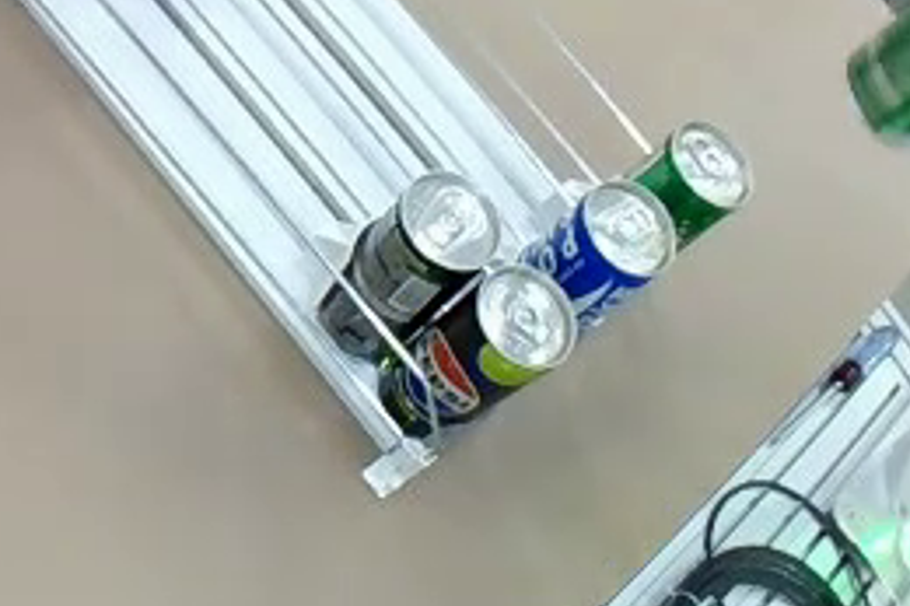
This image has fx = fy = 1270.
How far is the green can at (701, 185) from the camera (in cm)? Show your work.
Physical size ≈ 4.8 cm
Opposite edges: (670, 138), (722, 217)
Size in pixels = sqrt((722 - 670)^2 + (217 - 138)^2) = 95 px
Distance = focal length * physical size / size in pixels = 1270 * 4.8 / 95 = 64.2 cm
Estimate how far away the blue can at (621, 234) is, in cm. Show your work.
Physical size ≈ 6.2 cm
Opposite edges: (561, 283), (660, 204)
Size in pixels = sqrt((660 - 561)^2 + (283 - 204)^2) = 127 px
Distance = focal length * physical size / size in pixels = 1270 * 6.2 / 127 = 62.0 cm
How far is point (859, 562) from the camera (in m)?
0.943
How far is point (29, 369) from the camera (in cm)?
61.4
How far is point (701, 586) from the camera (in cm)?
87.9
